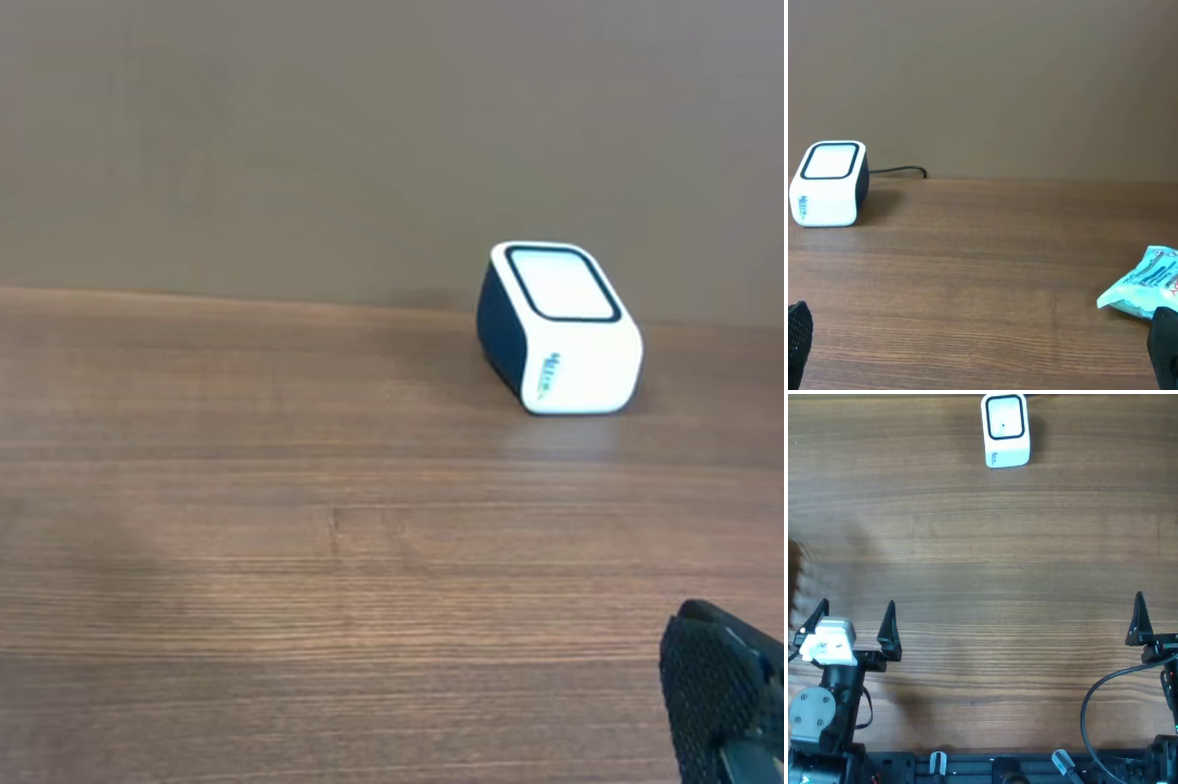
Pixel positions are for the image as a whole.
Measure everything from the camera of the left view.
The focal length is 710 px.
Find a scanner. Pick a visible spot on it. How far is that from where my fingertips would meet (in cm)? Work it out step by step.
Where the fingertips would meet: at (299, 643), depth ≈ 9.5 cm
Scanner: at (560, 327), depth ≈ 48.4 cm
Ahead = object depth - fingertip depth = 48.4 - 9.5 = 38.9 cm
Right of the fingertips ≈ 17.6 cm
Down from the fingertips ≈ -7.9 cm
Distance = sqrt(ahead^2 + right^2 + down^2) = sqrt(38.9^2 + 17.6^2 + (-7.9)^2) = 43.4 cm
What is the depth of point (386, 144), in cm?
56.8
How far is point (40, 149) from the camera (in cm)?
54.8
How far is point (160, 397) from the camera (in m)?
0.473
